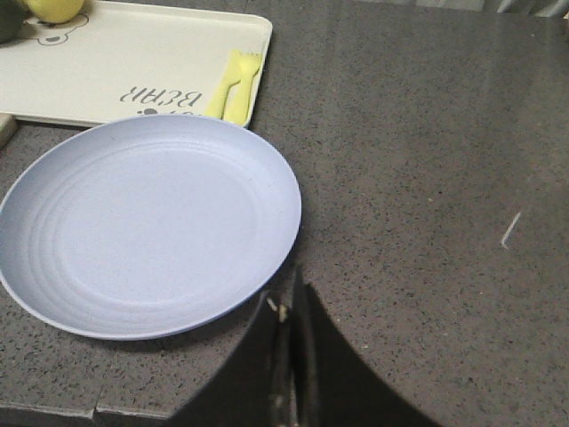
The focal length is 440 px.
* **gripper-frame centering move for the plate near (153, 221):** 11.1 centimetres left; 7.1 centimetres down
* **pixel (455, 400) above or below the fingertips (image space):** below
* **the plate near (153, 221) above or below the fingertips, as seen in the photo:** above
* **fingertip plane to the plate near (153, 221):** 23.7 centimetres
